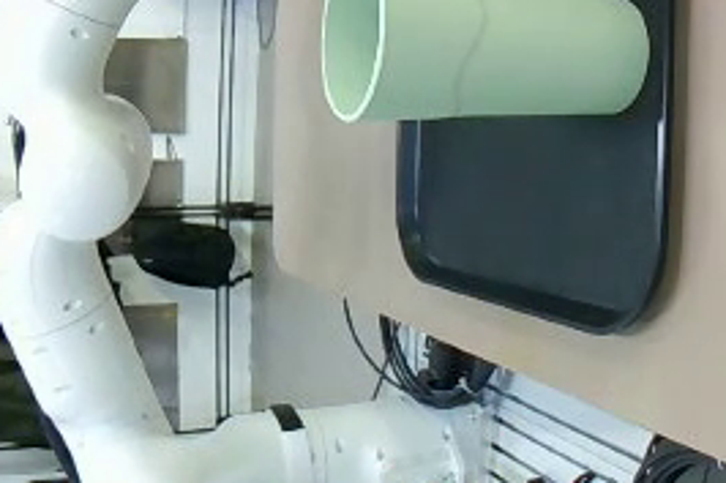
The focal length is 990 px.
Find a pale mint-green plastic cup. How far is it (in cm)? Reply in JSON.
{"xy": [429, 39], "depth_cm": 44.8}
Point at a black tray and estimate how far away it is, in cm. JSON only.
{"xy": [528, 214], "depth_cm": 63.8}
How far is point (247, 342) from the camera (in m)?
4.532
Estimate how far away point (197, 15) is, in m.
4.229
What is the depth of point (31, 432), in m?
3.945
